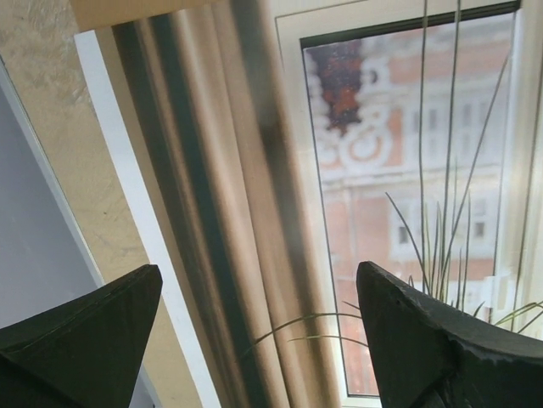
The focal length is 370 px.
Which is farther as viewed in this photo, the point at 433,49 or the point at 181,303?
the point at 181,303

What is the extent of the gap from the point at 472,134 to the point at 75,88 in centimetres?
23.4

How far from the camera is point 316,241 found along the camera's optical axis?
235mm

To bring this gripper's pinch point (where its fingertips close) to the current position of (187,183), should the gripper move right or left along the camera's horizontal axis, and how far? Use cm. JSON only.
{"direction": "left", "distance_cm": 4.9}

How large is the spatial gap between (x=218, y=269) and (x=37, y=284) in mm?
163

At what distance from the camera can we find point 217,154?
0.733 ft

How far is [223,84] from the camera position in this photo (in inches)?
8.08

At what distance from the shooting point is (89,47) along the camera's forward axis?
8.38 inches

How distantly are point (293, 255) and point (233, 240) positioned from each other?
0.136ft

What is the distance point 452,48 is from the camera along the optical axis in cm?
17.5

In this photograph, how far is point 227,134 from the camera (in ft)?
0.711

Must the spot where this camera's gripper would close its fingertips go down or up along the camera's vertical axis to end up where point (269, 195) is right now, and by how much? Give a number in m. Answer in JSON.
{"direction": "up", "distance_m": 0.032}

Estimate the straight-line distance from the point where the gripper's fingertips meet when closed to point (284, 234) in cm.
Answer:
9.0

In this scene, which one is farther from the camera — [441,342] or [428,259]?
[428,259]

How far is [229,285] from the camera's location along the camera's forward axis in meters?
0.265

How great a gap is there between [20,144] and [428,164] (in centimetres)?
28.7

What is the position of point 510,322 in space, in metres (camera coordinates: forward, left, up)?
(0.231, -0.155, -0.077)

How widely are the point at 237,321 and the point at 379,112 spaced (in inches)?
7.19

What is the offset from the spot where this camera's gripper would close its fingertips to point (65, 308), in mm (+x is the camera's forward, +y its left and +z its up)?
(-53, 49, -1)

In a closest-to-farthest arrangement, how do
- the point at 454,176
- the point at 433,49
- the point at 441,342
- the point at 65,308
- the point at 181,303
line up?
1. the point at 441,342
2. the point at 65,308
3. the point at 433,49
4. the point at 454,176
5. the point at 181,303

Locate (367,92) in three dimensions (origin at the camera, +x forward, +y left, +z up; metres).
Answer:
(0.190, -0.051, 0.058)

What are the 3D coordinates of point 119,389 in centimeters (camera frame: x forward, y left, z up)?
(10.7, 4.5, -5.5)

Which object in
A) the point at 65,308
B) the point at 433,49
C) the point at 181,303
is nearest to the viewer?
the point at 65,308

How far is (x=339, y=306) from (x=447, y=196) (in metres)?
0.103

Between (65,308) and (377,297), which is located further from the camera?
(377,297)

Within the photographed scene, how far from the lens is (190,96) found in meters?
0.212

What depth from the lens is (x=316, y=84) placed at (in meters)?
0.194
